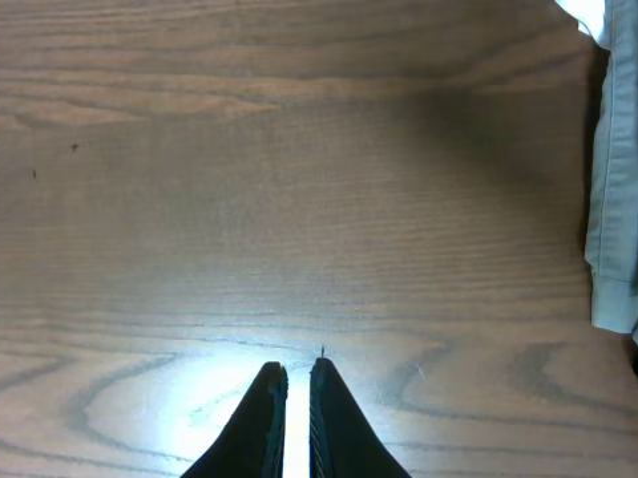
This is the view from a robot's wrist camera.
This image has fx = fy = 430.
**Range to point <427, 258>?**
Approximately 312 mm

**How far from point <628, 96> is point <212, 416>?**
Approximately 352 mm

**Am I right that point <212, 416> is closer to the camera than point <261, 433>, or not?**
No

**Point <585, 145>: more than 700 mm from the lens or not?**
No

